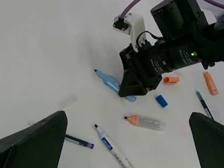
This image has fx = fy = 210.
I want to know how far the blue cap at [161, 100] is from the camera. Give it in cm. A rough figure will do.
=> 52 cm
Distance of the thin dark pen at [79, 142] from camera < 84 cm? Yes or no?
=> yes
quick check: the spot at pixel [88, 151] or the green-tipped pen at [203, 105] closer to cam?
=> the spot at pixel [88, 151]
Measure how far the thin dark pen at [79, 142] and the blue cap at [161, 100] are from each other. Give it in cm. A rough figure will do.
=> 23 cm
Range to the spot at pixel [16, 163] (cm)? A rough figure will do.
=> 9 cm
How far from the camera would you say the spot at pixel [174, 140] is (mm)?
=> 475 mm
